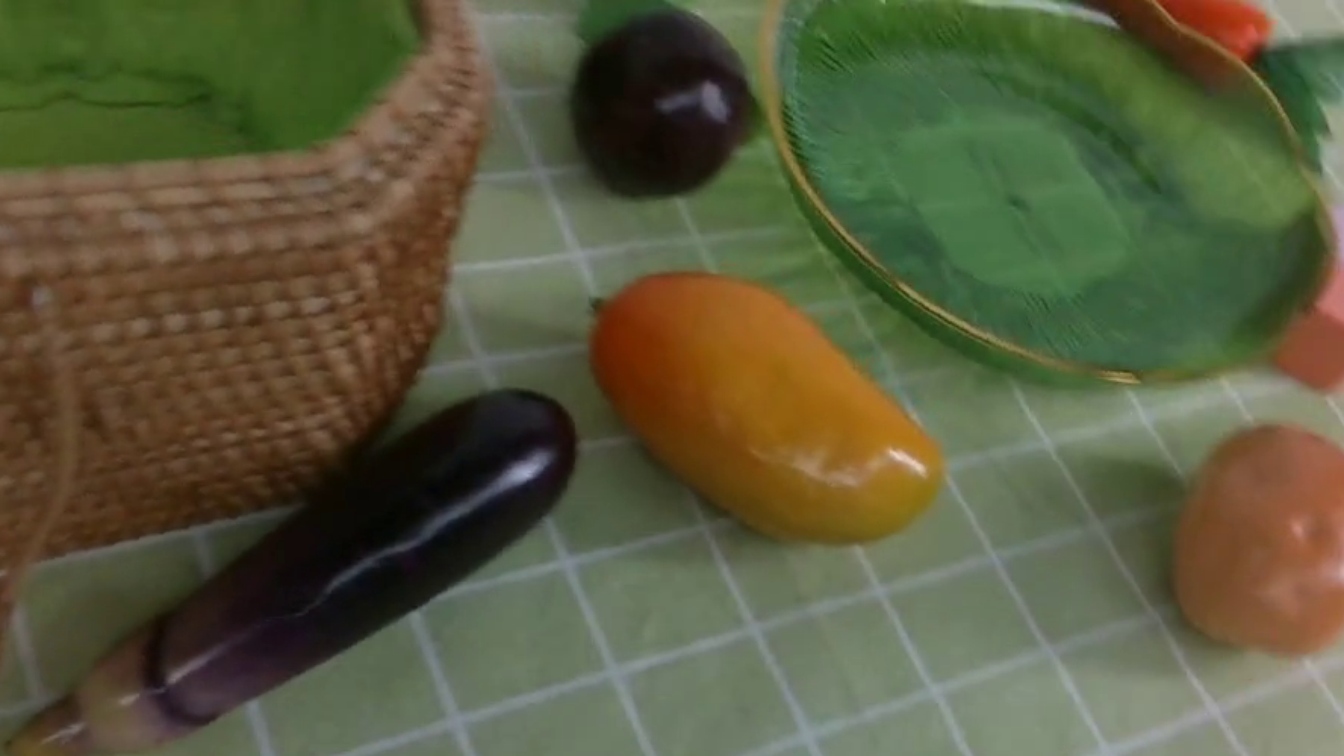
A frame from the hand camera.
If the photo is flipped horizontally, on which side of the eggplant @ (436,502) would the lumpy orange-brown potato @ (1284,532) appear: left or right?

Left.

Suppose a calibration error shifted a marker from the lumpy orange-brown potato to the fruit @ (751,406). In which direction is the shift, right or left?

Left.

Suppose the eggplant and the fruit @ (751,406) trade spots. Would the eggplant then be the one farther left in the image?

No.

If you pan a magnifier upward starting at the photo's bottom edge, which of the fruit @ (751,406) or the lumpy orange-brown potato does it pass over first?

The lumpy orange-brown potato.

